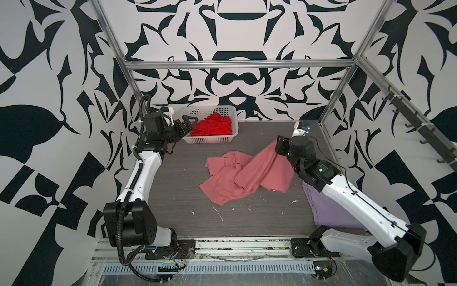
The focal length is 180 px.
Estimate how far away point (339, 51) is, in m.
0.93
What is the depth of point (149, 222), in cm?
45.5
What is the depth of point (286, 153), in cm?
64.5
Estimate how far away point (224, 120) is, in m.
1.17
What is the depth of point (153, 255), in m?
0.74
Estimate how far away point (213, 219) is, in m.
0.84
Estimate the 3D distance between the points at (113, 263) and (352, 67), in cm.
143.8
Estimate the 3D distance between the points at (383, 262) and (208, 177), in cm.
72.5
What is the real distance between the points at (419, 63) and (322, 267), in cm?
83.9
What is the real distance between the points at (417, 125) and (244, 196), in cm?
71.3
